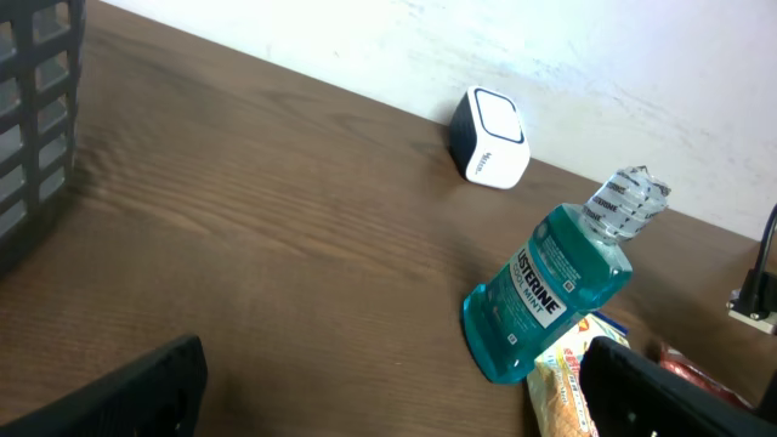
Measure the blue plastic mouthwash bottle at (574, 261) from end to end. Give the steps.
True size ≈ 17.7 cm
Opposite edges: (476, 360), (656, 180)
Size in the image = √((656 - 476)² + (360 - 180)²) = 255 px
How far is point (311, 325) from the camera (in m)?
0.274
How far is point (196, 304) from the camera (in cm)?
25.3
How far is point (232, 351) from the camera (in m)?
0.240
